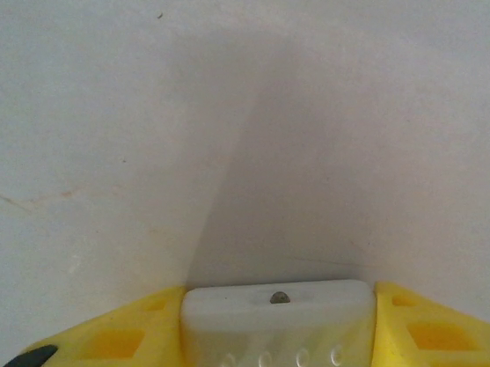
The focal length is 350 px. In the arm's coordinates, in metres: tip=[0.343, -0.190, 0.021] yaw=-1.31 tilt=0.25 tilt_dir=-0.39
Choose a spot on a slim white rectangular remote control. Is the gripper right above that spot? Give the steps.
Slim white rectangular remote control: pixel (303, 335)
Going straight down, the gripper lands at: (278, 306)
Offset right in the picture ≈ 0.003 m
Offset up in the picture ≈ 0.001 m
Picture right, in the arm's axes = (cos(yaw), sin(yaw)) = (cos(-1.31), sin(-1.31)) = (0.258, -0.966)
Picture up, in the arm's axes = (-sin(yaw), cos(yaw)) = (0.966, 0.258)
Move = offset right × picture right + offset up × picture up = 0.003 × (0.258, -0.966) + 0.001 × (0.966, 0.258) = (0.002, -0.003) m
New position = tip + move = (0.343, -0.190) + (0.002, -0.003) = (0.345, -0.193) m
Length of the move = √(0.002² + (-0.003)²) = 0.004 m
Lined up (within 0.02 m)? 0.004 < 0.02, so yes
